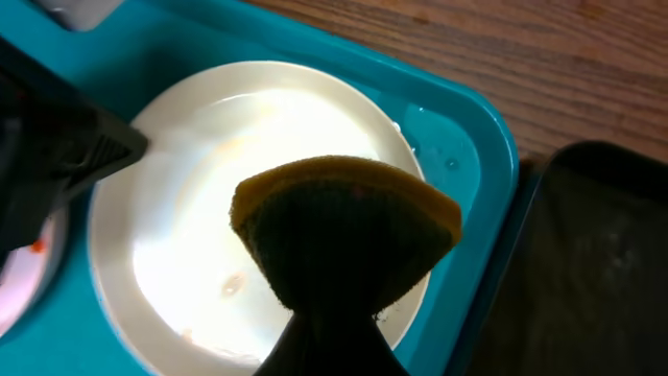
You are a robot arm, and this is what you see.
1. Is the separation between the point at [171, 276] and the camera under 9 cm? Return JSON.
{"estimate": false}
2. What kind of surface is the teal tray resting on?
A brown wooden surface.
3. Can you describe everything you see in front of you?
A dark, fan-shaped object with an orange-brown edge is held up in the foreground, over a round white plate that looks wet or stained. The plate sits in a teal tray on a wooden surface, with part of another dish at the left. A black tray or container is at the right, and a dark gripper part shows at the left edge.
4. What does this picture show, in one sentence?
It shows a dark object with an orange-brown edge held over a white plate in a teal tray, with a black container beside it.
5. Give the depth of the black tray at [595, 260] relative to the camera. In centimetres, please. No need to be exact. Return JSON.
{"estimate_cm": 19}
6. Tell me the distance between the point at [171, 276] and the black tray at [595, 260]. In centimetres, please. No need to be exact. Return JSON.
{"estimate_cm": 25}
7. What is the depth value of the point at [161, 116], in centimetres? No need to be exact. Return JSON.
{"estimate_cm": 20}
